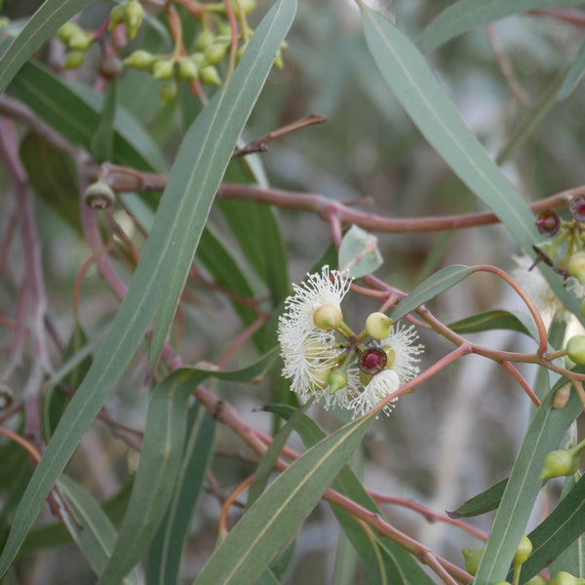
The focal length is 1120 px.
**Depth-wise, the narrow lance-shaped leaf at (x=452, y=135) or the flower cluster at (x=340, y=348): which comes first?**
The flower cluster.

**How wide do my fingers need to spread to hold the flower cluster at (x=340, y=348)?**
Roughly 3.0 centimeters.

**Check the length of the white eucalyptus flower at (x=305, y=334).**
Roughly 2.9 centimeters.

